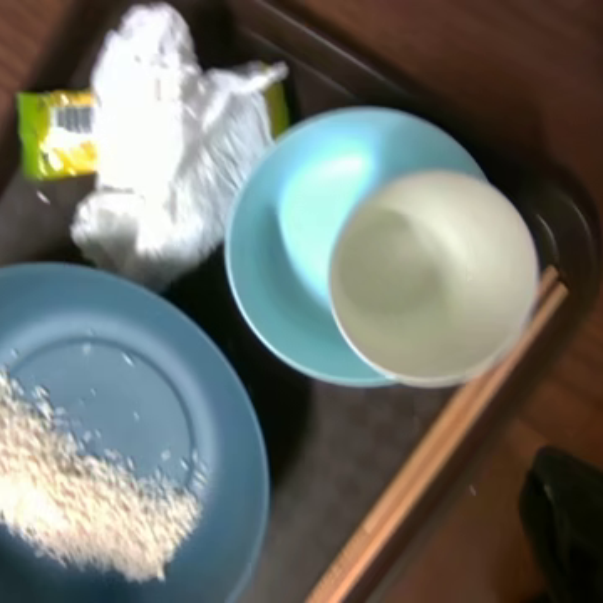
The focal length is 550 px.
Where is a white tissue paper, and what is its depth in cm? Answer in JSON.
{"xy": [181, 118], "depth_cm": 23.5}
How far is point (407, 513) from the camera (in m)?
0.29
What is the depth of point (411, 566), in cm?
29.8
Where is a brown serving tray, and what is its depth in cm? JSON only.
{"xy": [372, 449], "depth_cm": 29.2}
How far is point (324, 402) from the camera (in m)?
0.29
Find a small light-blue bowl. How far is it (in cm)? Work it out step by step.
Location: (360, 144)
Endpoints: (283, 360), (396, 111)
Apparent span = sqrt((396 - 283)**2 + (360 - 111)**2) = 273 px
True span ~ 11.8 cm
Distance from the camera = focal length * true span / apparent span = 550 * 11.8 / 273 = 23.8 cm
